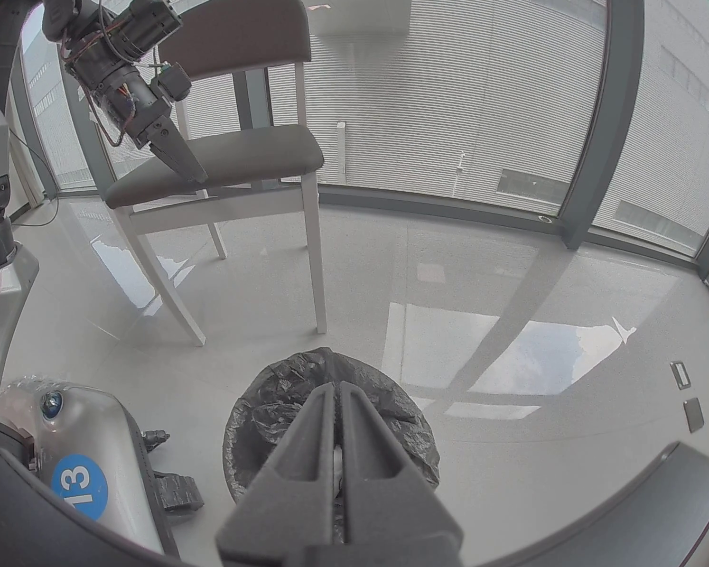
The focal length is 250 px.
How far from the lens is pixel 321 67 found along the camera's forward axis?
0.76 metres

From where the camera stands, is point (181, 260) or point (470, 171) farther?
point (470, 171)

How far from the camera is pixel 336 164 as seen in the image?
1052 millimetres

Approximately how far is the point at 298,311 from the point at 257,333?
130 mm

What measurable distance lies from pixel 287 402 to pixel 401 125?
3.420 ft

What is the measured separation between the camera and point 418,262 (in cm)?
84.3

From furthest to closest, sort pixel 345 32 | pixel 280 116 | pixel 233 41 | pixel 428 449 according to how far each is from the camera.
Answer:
pixel 280 116 > pixel 345 32 > pixel 233 41 > pixel 428 449

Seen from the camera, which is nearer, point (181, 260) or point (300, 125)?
point (300, 125)

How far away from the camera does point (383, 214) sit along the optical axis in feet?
3.50

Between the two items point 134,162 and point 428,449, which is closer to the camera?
point 428,449

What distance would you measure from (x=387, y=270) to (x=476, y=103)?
2.504 feet

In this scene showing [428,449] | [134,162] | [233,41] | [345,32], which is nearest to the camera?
[428,449]

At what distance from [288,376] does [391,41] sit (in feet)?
3.65

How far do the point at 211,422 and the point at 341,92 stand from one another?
118.2cm

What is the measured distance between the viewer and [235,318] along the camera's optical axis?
25.58 inches

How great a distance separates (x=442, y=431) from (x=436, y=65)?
1.16 m

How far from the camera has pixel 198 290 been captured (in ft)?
2.35

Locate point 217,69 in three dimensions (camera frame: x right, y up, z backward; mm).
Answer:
(-333, 522, -413)

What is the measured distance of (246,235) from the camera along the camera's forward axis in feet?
3.05

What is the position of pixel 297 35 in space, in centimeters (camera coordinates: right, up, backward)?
(-12.7, 59.6, -40.7)

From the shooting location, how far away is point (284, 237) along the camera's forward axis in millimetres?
920

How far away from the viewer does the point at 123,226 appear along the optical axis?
306 mm

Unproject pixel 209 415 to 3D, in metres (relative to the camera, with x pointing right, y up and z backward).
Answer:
(-0.312, -0.301, -0.457)
